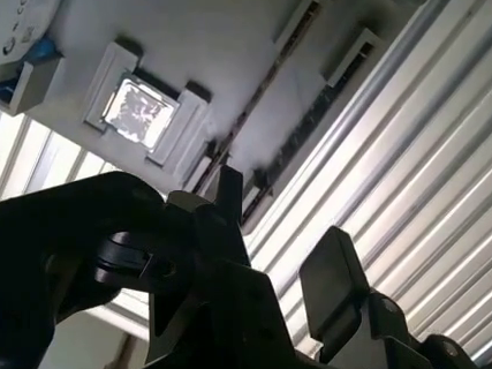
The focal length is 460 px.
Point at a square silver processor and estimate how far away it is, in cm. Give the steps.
Position in the image: (138, 112)
Edges: (113, 98), (165, 127)
Apparent size = sqrt((165 - 113)^2 + (127 - 98)^2) = 60 px
Real size ≈ 3.5 cm
Depth = focal length * real size / apparent size = 460 * 3.5 / 60 = 26.8 cm
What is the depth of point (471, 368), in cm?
10.8
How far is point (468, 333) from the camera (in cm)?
37.9
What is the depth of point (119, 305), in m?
0.367
